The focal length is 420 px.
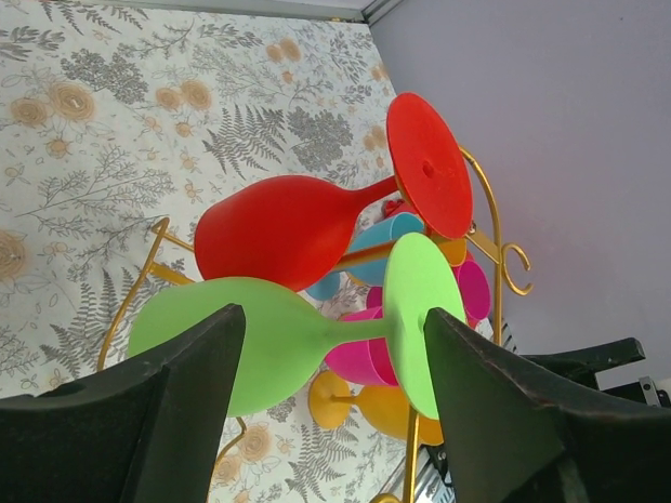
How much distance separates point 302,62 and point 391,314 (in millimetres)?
640

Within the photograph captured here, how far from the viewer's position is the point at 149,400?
0.076m

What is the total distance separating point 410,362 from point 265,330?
0.079 m

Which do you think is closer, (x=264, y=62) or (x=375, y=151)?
(x=264, y=62)

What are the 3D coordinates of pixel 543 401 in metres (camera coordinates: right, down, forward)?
(0.034, 0.024, 0.067)

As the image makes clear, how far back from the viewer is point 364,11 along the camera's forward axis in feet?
2.914

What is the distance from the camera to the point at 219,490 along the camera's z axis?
1.423 feet

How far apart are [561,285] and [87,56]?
871 millimetres

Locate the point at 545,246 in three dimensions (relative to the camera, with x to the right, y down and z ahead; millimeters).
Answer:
(424, -11, 839)

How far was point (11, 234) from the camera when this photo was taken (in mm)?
366

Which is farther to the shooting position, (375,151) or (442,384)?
(375,151)

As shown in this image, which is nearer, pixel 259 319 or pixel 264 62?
pixel 259 319

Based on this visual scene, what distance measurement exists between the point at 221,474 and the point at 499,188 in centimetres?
71.9

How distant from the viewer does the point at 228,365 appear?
127 mm

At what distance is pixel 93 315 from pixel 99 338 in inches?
0.87

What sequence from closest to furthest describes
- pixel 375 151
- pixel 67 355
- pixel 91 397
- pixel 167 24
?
pixel 91 397 → pixel 67 355 → pixel 167 24 → pixel 375 151

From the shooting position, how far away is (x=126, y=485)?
0.069 metres

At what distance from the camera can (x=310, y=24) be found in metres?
0.729

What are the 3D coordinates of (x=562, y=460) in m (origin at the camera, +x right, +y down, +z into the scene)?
(0.031, 0.029, 0.057)

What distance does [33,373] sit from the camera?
1.156 ft

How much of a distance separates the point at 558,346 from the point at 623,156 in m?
0.410

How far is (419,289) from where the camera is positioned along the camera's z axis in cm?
17.0

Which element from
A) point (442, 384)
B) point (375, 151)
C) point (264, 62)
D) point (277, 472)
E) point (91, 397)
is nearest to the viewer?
point (91, 397)
